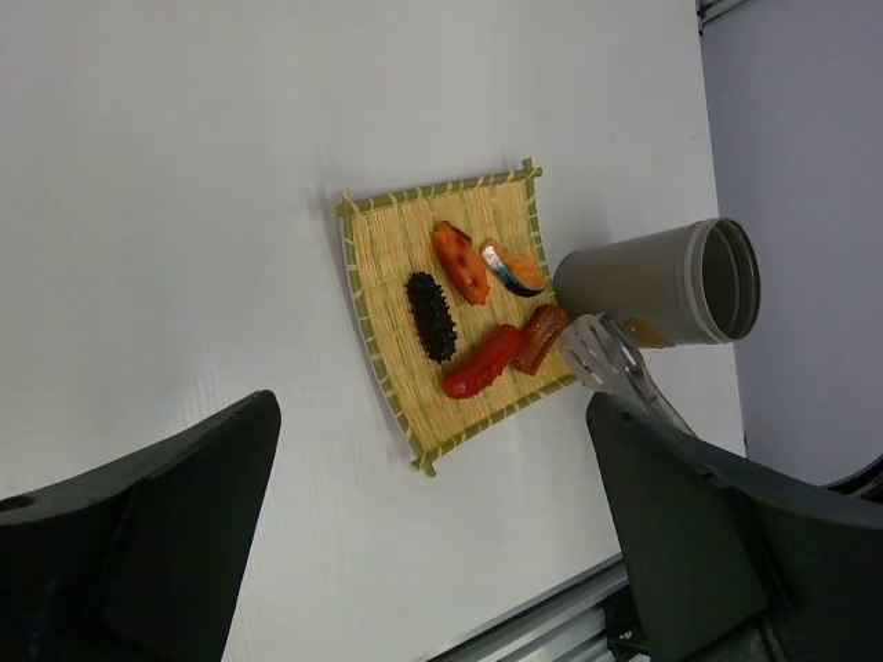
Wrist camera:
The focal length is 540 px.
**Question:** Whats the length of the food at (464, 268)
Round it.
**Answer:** About 0.08 m

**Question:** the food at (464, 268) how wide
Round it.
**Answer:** About 0.03 m

